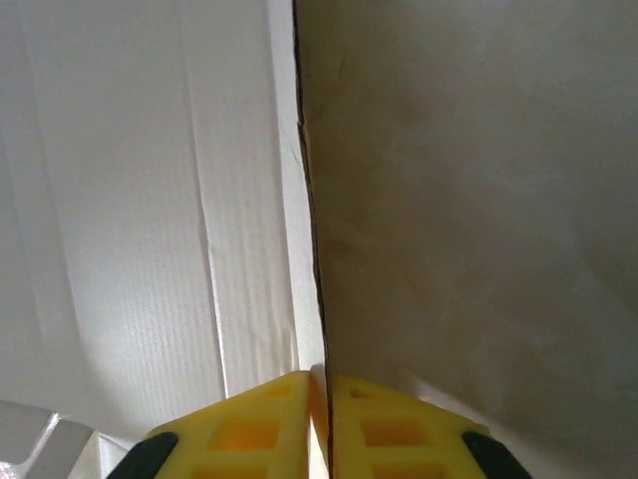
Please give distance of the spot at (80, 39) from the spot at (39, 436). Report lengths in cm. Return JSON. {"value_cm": 20.6}
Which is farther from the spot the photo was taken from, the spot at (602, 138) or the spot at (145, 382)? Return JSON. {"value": "spot at (145, 382)"}
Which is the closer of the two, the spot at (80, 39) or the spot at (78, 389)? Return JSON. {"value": "spot at (80, 39)"}
